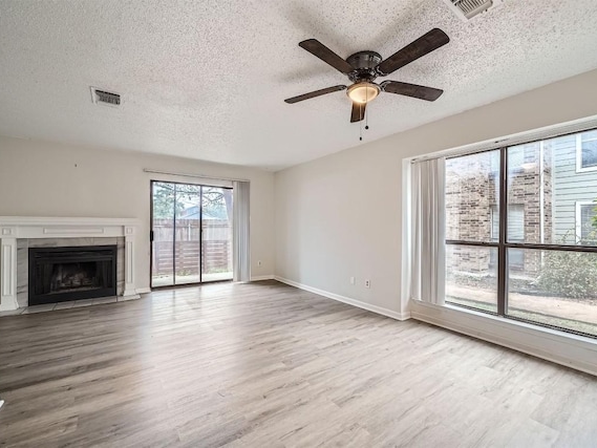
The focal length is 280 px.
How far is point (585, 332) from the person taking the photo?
2.53 metres

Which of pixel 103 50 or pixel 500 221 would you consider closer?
pixel 103 50

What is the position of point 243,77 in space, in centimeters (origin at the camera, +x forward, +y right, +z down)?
(251, -47, -129)

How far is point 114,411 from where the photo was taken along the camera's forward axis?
2.03m

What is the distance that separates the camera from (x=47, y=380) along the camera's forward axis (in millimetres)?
2440

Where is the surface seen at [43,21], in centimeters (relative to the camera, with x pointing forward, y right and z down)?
(188, -163, -130)

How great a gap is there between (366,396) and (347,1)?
2.69m

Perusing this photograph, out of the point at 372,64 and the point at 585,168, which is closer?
the point at 372,64

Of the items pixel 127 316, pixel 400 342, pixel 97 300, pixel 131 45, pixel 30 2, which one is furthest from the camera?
pixel 97 300

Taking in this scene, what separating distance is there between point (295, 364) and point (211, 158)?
13.7 ft

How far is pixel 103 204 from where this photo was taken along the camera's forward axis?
508 cm

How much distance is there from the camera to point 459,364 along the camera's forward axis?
2.60m

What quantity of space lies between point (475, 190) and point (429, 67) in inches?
69.3

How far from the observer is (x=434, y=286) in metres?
3.61

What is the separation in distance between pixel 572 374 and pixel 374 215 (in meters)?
2.67

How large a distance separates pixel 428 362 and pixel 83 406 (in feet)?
9.29

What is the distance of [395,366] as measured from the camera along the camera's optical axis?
8.45 feet

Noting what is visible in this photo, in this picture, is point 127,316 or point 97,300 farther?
point 97,300

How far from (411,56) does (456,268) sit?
2769 millimetres

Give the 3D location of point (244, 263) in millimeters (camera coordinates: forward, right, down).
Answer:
(6355, -1173, 886)

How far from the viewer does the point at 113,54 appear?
2.21 meters

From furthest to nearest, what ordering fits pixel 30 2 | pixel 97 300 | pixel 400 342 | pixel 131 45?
pixel 97 300 → pixel 400 342 → pixel 131 45 → pixel 30 2

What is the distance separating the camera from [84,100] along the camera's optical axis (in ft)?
9.95
